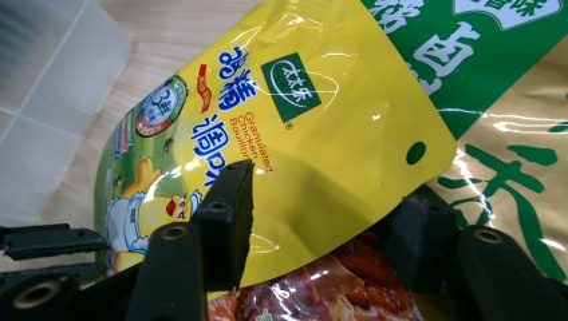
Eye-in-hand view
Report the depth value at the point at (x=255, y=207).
Roughly 108mm.
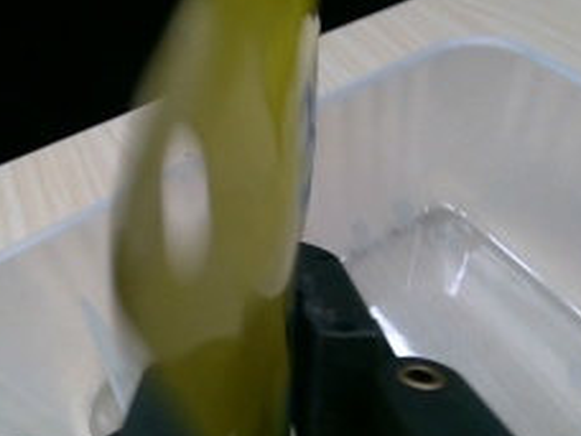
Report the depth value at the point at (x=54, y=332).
Roughly 213mm.
